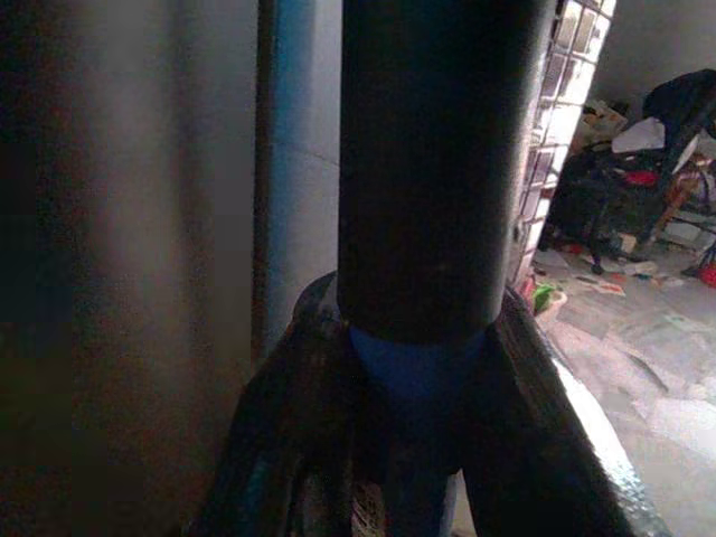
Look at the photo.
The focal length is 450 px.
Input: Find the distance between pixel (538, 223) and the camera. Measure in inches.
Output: Roughly 24.6 inches from the viewpoint.
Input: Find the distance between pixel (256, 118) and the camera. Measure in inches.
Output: Roughly 26.6 inches from the viewpoint.
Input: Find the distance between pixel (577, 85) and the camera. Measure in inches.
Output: Roughly 20.8 inches from the viewpoint.
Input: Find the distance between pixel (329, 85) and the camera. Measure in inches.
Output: Roughly 26.4 inches from the viewpoint.
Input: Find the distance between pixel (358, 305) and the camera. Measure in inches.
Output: Roughly 2.5 inches from the viewpoint.
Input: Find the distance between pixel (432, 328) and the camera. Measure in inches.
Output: Roughly 2.4 inches from the viewpoint.
